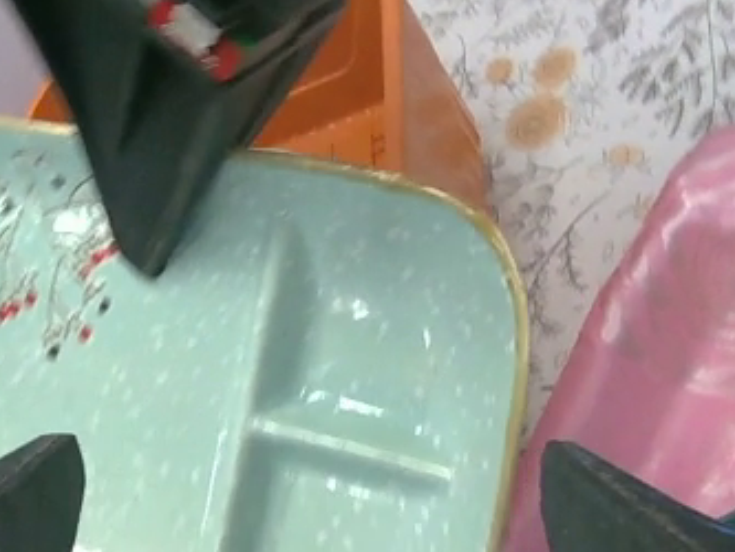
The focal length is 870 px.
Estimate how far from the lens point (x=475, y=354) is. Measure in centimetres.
19.5 cm
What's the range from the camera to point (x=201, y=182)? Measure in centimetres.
21.2 cm
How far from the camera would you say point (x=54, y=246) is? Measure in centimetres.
25.0 cm
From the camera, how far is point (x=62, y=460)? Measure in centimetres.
13.7 cm
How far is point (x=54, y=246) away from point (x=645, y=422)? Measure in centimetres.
29.9 cm
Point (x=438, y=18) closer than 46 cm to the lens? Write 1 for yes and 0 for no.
0
